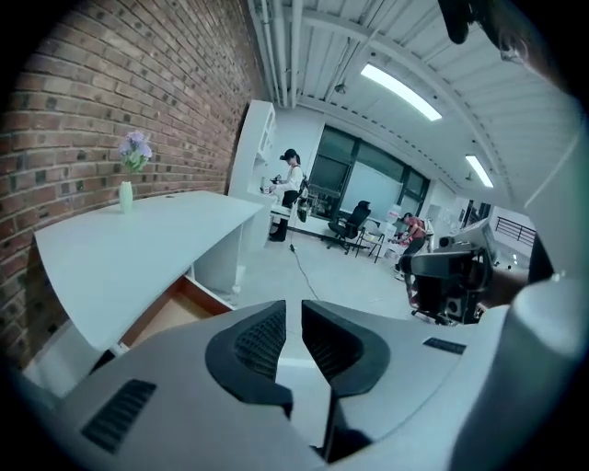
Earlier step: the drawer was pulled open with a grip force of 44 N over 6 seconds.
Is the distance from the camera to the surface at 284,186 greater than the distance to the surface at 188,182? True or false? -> True.
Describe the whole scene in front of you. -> You are in a bright room with a brick wall on the left, where a curved white desk holds a pale green vase of purple flowers and has an open drawer below. Further back there are people, an office chair and large windows, with long lights on the ceiling. Your dark gripper fingers are at the bottom of the view, and another piece of robotic equipment is on the right.
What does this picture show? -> It shows a wide-angle view from a robot's gripper of a room with a white desk beside a brick wall and people working in the background.
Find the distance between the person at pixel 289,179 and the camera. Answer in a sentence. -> Measured from the camera, the person at pixel 289,179 is 2.20 m away.
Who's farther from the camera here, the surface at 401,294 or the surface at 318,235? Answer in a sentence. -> Of the two, the surface at 401,294 and the surface at 318,235, the farther is the surface at 318,235.
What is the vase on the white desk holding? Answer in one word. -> Flowers
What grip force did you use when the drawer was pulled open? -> The grip force was 44 N.
